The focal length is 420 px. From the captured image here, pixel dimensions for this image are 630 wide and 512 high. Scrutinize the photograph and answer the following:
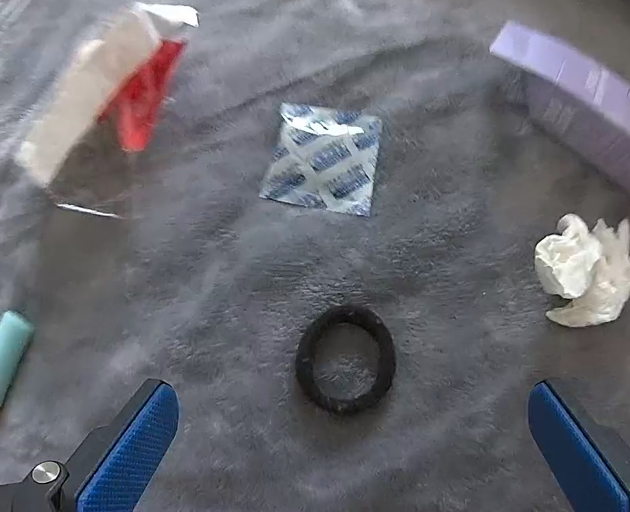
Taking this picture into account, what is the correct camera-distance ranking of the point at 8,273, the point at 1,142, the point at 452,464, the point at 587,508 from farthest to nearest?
the point at 1,142, the point at 8,273, the point at 452,464, the point at 587,508

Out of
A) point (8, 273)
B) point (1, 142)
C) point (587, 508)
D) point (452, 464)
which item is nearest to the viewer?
point (587, 508)

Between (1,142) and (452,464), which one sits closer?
(452,464)

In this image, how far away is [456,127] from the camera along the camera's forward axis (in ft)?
0.573

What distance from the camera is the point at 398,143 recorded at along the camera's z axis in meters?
0.172

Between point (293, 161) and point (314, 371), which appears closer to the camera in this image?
point (314, 371)

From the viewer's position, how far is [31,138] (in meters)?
0.137

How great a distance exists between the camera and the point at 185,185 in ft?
0.544

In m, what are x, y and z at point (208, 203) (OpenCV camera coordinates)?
(-0.043, -0.021, 0.163)

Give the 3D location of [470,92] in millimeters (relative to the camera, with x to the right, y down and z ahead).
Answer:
(74, -79, 181)

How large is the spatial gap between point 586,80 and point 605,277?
90 mm

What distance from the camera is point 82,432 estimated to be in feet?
0.446

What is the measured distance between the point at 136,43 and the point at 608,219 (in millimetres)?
223

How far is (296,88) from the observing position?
7.09 inches

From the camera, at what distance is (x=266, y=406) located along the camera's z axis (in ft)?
0.460

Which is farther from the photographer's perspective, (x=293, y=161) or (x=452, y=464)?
(x=293, y=161)

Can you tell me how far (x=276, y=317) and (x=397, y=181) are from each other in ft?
0.238

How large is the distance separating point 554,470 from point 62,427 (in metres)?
0.171

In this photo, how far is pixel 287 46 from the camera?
0.617ft

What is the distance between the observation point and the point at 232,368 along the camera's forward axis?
144 millimetres

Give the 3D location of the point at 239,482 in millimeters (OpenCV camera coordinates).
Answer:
(-28, 80, 132)

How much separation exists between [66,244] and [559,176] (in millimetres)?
224

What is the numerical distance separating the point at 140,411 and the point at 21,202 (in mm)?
140
